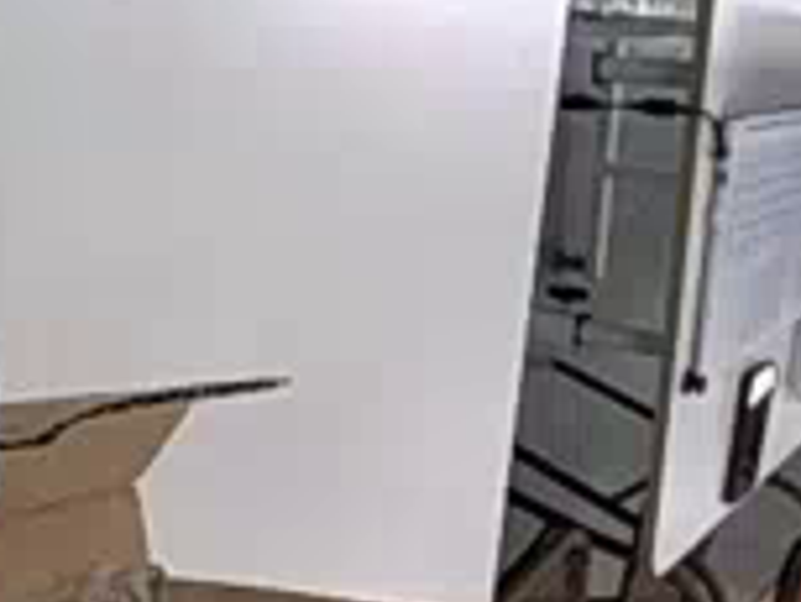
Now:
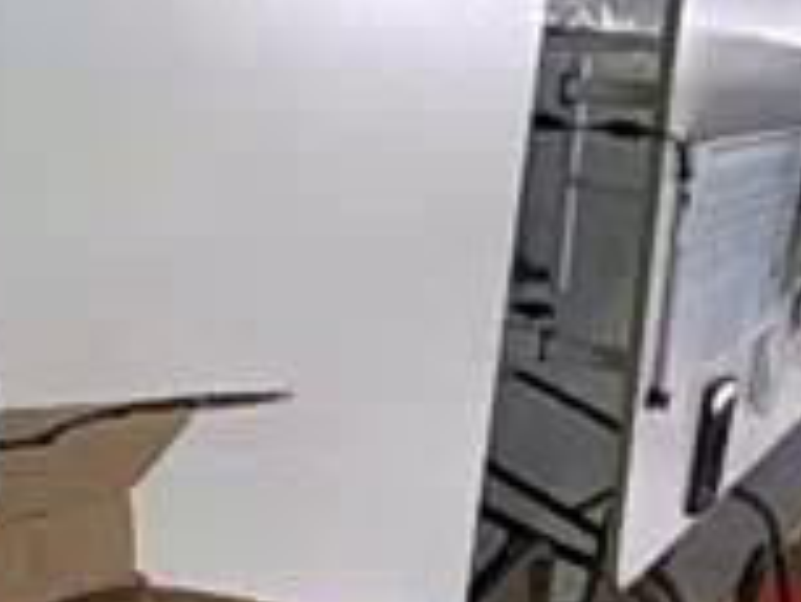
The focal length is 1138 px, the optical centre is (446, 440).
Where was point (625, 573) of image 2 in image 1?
[661, 560]
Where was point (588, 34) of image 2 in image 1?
[624, 19]
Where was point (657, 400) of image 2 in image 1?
[693, 384]
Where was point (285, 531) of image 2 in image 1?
[306, 503]
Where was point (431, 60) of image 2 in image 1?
[454, 18]
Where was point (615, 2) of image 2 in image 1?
out of view
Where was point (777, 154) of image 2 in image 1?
out of view
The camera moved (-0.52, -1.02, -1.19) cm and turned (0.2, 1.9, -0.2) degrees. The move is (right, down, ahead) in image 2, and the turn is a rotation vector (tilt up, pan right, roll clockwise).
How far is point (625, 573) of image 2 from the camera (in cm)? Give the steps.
Match in image 1: (661, 560)
Lens distortion: small
Without the rotation = (661, 560) rotated by (-0.2, -1.9, 0.2) degrees = (622, 564)
Shift in y = 564 − 573 = -9 px, too small to triangulate
Depth ≈ 116.1 cm
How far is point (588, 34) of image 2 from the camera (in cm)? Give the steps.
Match in image 1: (624, 19)
Lens distortion: small
Without the rotation = (624, 19) rotated by (-0.2, -1.9, 0.2) degrees = (587, 26)
Shift in y = 26 − 34 = -8 px, too small to triangulate
Depth ≈ 227.5 cm
